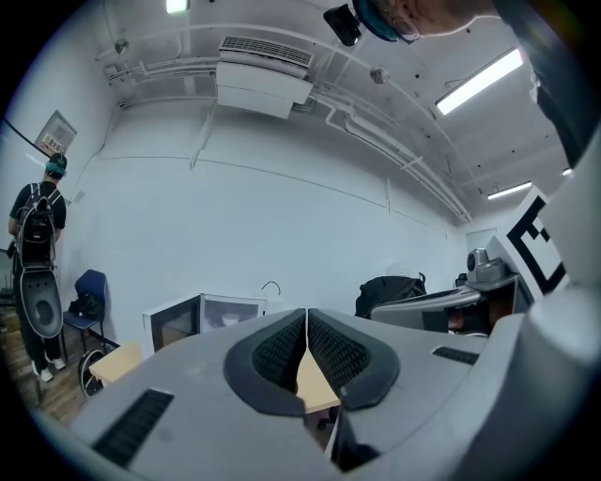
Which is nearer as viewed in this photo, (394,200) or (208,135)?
(208,135)

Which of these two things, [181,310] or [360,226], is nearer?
[181,310]

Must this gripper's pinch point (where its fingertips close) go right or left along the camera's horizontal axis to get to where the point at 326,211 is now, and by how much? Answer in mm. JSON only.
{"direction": "right", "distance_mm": 250}

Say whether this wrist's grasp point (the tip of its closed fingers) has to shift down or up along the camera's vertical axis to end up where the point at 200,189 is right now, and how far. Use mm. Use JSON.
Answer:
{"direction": "up", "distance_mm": 508}

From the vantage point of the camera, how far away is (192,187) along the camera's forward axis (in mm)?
1059

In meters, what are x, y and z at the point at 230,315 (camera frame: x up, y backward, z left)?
(-0.375, -0.610, 0.354)

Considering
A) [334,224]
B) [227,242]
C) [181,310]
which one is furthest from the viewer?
[334,224]

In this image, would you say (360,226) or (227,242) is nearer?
(227,242)

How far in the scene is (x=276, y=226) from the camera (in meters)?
1.278

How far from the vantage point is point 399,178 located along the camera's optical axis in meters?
2.126

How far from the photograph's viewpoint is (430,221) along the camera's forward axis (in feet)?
7.593

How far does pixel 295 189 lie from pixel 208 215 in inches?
33.96

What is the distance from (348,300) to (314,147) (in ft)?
6.067

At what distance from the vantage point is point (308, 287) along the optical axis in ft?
4.240

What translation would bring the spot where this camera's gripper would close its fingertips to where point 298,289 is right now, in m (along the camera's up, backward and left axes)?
(-0.408, -1.147, 0.044)

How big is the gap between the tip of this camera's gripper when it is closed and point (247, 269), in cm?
114.1

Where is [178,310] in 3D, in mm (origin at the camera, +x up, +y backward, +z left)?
(-253, -378, 438)

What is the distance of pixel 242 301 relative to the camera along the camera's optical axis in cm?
61.7

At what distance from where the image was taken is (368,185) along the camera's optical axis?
5.856 ft

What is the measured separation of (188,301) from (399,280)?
118.2cm

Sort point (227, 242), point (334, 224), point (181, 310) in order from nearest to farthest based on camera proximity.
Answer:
point (181, 310) < point (227, 242) < point (334, 224)

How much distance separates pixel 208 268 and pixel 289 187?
1.059 m

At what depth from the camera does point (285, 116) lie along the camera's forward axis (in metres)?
1.290

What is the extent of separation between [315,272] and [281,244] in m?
0.430

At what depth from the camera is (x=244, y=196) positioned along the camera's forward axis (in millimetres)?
1216

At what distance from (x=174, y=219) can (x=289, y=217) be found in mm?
1045

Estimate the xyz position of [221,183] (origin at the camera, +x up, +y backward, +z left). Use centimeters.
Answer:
(51.7, -115.7, 74.7)
